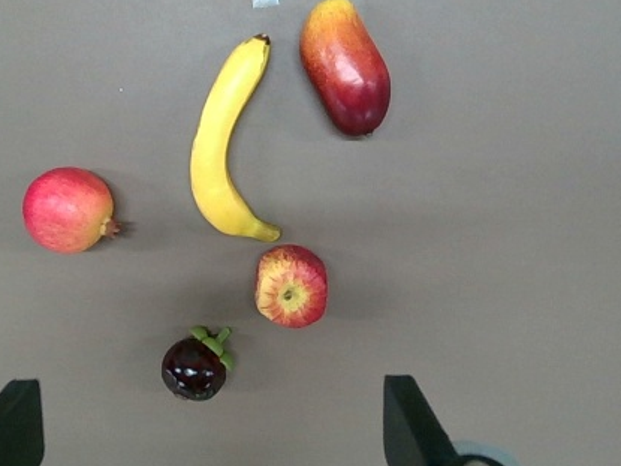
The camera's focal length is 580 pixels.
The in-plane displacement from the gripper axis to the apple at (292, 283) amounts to 0.044 m right and 0.066 m down.
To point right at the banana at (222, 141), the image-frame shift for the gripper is up.
